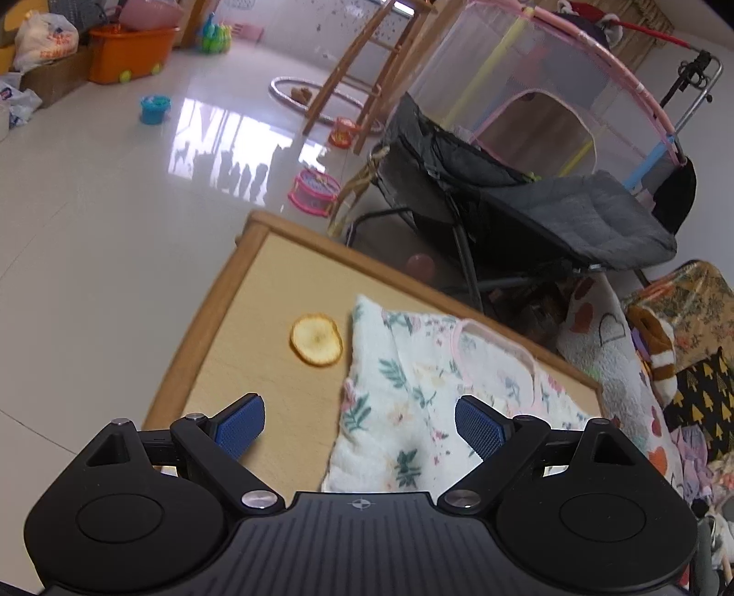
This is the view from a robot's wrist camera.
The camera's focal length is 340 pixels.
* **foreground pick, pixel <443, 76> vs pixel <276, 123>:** pixel <443, 76>
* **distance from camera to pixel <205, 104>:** 1.32m
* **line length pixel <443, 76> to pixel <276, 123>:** 0.84m
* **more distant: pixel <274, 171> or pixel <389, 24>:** pixel <389, 24>
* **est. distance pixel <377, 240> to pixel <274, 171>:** 0.49m
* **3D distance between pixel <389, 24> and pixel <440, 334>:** 3.79m
